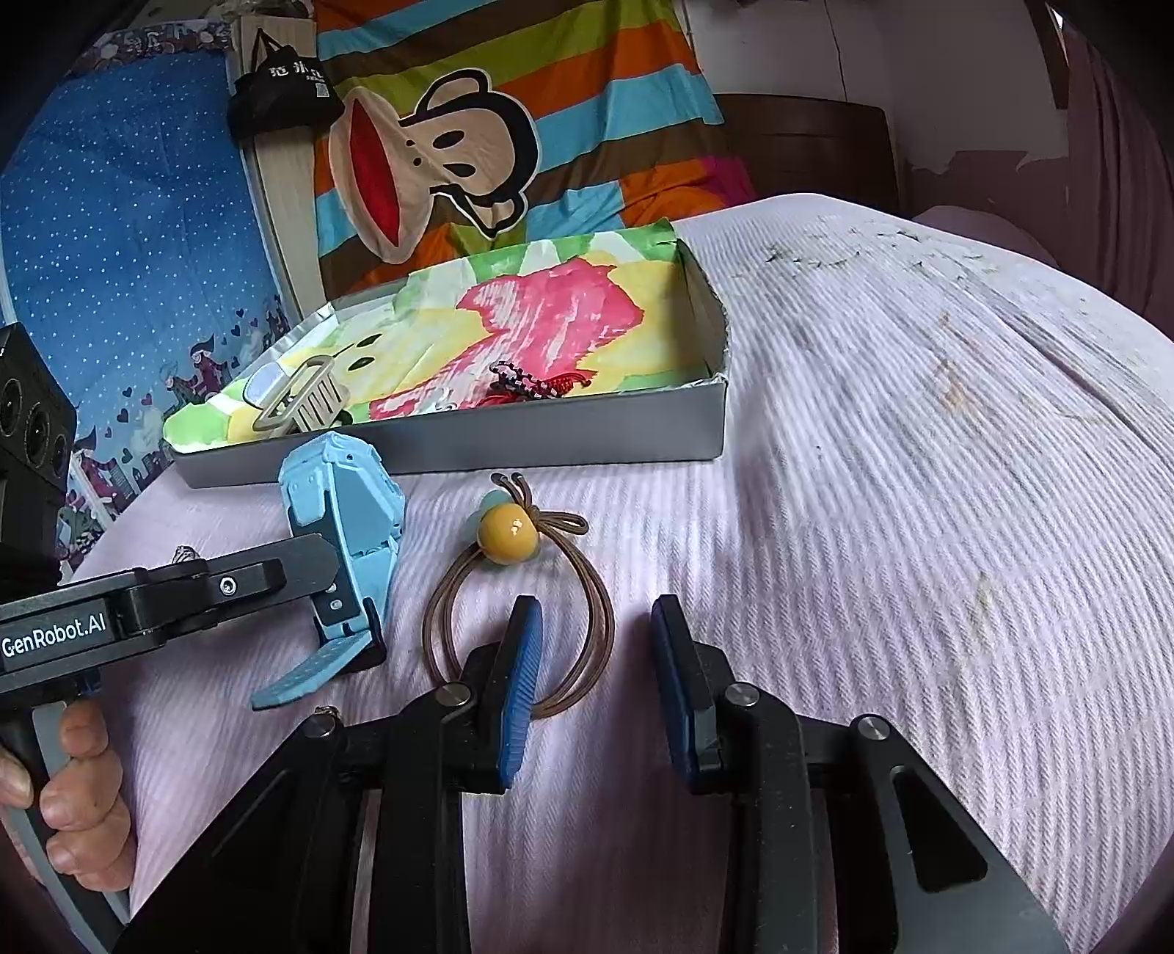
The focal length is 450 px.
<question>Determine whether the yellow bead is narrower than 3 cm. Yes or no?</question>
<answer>Yes.</answer>
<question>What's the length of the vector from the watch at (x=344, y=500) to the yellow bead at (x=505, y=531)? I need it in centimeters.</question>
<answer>6.1</answer>
